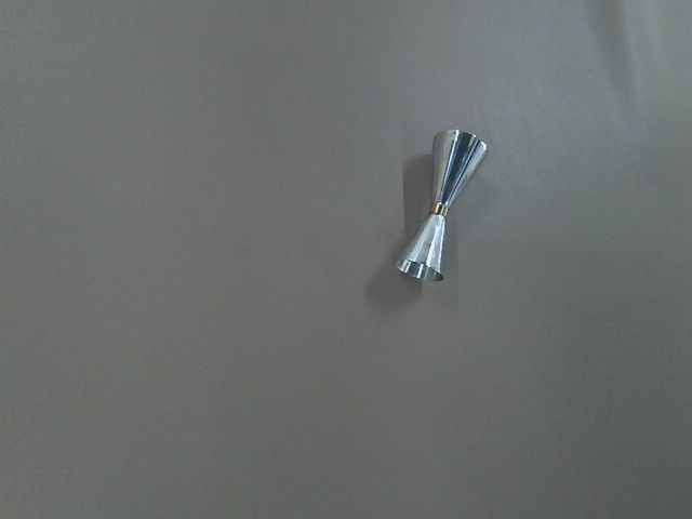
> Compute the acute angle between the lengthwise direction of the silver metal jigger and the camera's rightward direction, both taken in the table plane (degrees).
74
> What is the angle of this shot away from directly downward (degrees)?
18
